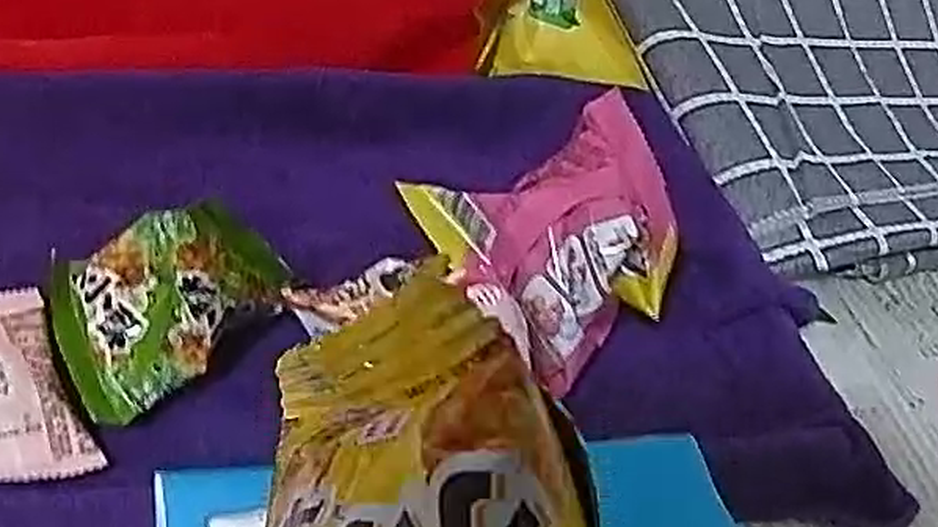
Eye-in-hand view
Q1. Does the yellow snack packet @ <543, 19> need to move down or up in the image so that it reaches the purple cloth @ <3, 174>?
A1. down

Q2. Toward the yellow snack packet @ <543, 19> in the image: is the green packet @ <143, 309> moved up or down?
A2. up

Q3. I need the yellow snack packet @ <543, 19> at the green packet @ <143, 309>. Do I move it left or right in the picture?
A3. left

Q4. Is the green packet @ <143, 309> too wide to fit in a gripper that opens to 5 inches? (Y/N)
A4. N

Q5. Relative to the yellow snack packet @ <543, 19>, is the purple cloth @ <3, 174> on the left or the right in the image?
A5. left

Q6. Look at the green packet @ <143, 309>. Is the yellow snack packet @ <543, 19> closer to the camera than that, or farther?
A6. farther

